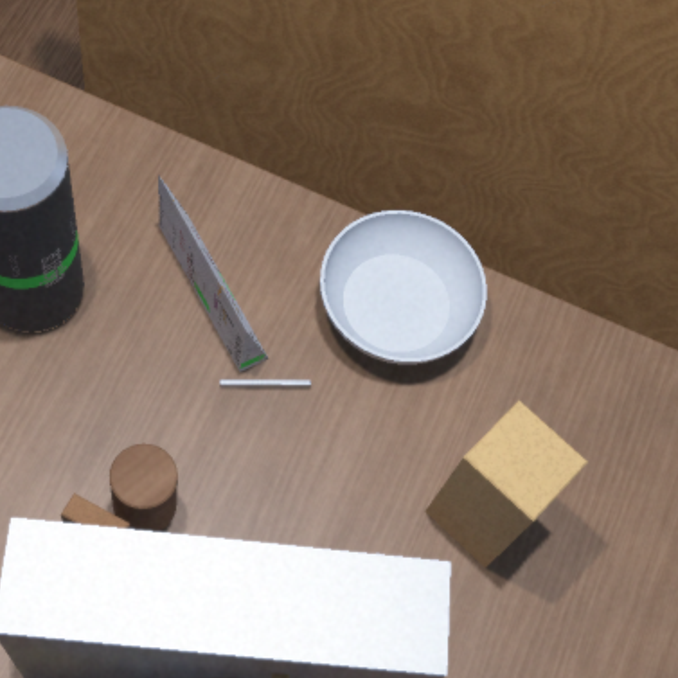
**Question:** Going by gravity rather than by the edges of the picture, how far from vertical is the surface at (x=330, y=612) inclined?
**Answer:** About 90°

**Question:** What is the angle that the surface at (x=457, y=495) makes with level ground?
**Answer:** About 90°

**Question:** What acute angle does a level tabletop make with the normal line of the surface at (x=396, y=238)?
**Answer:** About 38°

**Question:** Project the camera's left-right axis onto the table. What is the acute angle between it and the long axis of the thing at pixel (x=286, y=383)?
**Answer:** About 3°

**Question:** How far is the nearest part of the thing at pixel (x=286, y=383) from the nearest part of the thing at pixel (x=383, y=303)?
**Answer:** About 29 millimetres

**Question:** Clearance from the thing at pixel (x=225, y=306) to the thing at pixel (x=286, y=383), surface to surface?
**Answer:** About 5 millimetres

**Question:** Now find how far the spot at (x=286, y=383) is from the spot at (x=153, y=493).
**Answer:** About 109 millimetres

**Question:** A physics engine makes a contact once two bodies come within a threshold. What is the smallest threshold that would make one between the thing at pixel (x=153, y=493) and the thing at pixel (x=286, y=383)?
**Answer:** About 58 millimetres

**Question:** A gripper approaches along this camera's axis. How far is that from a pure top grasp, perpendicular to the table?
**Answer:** About 25°

